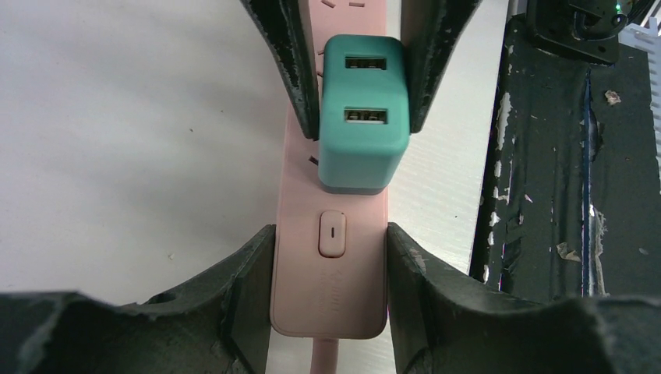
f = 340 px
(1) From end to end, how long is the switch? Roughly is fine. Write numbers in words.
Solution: Two centimetres
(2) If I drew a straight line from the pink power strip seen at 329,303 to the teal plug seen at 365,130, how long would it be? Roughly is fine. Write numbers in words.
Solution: Six centimetres
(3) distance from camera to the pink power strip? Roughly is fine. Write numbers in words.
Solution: Twelve centimetres
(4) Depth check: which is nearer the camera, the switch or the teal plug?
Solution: The teal plug
